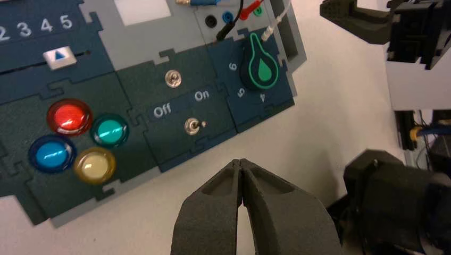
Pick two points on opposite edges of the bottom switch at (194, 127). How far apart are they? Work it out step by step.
Real span: about 1.8 cm
Edge pixels: (192, 135), (197, 119)
Span in the image = sqrt((197 - 192)^2 + (135 - 119)^2) = 17 px
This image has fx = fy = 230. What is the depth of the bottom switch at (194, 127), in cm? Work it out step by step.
Depth = focal length * real span / span in the image = 230 * 1.8 / 17 = 24.4 cm
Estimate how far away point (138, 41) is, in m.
0.221
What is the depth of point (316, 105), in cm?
45.9
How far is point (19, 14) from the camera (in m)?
0.180
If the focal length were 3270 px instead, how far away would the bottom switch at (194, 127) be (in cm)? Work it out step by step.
Depth = focal length * real span / span in the image = 3270 * 1.8 / 17 = 346.2 cm
